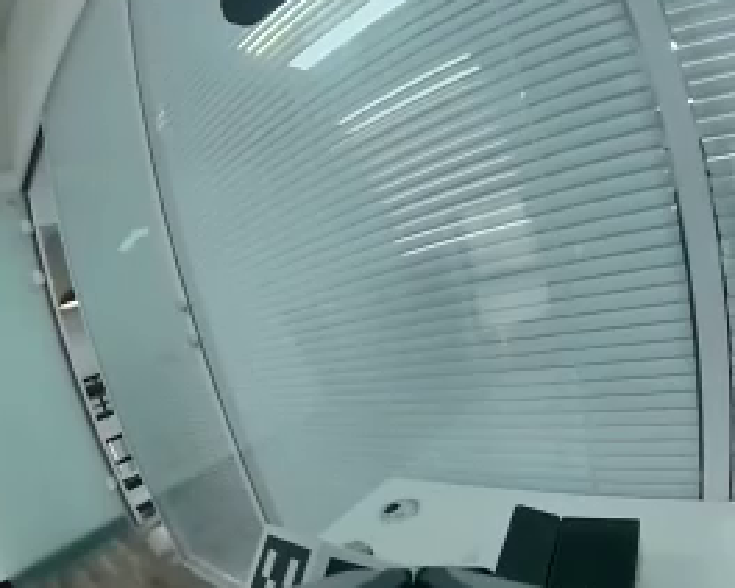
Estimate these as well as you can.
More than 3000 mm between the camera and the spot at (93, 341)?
No

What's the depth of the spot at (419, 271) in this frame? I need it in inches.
25.6

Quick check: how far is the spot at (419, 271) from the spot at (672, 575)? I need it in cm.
52.5

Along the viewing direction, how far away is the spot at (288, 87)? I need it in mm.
758

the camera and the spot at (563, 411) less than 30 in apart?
Yes

